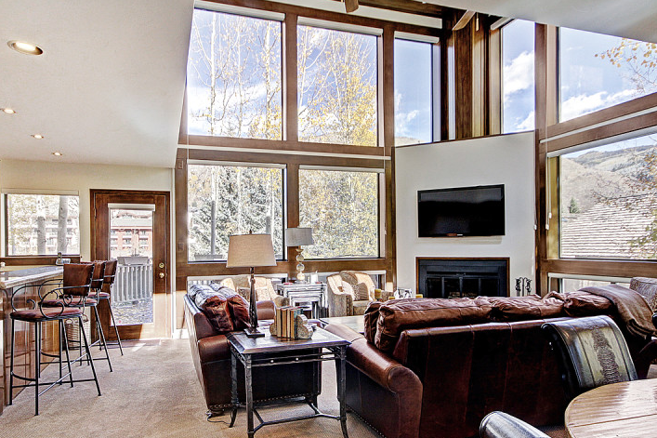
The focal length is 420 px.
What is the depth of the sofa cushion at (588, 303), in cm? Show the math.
Edges: (563, 305), (611, 303)
True span: about 30.9 cm
Span in the image = sqrt((611 - 563)^2 + (305 - 303)^2) = 48 px
Depth = focal length * true span / span in the image = 420 * 30.9 / 48 = 270.4 cm
